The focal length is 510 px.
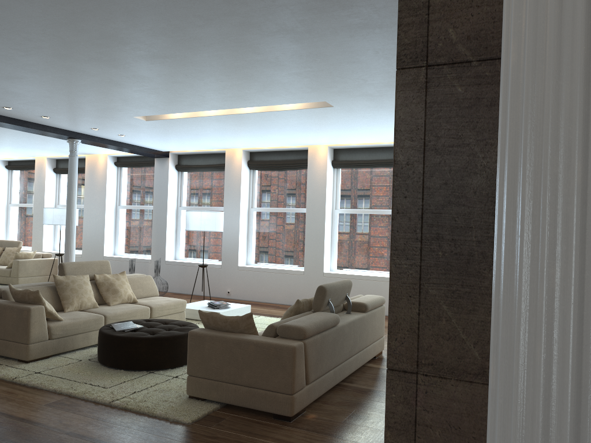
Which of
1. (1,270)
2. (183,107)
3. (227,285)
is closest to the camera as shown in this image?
(183,107)

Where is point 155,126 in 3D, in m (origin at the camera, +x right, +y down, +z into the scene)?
(-2.20, -1.49, 8.06)

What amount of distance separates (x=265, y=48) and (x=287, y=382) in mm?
2742

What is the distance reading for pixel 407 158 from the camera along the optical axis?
1702mm

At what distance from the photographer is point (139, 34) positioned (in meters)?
4.12

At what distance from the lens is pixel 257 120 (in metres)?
7.35

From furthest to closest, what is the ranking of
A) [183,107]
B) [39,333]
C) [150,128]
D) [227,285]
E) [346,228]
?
[227,285] > [346,228] > [150,128] > [183,107] > [39,333]

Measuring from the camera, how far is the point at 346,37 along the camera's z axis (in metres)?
4.04

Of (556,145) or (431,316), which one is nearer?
(556,145)

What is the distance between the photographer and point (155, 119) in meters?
7.56

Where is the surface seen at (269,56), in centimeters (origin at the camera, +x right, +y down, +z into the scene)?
(-23, -147, 454)

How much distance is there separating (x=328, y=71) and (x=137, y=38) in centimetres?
177

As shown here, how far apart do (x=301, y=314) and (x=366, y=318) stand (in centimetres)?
108

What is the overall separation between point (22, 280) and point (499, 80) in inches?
452

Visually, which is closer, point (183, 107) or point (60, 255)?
point (183, 107)

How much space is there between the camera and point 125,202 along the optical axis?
12018mm

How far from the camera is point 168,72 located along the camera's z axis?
203 inches

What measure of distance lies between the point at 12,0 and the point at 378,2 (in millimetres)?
2528

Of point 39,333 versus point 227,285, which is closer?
point 39,333

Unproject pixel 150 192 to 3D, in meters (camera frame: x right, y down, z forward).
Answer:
(-3.30, -0.65, 11.70)

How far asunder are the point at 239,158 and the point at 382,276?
368 centimetres

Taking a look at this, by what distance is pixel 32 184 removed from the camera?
13428 mm

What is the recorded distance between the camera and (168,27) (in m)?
3.95
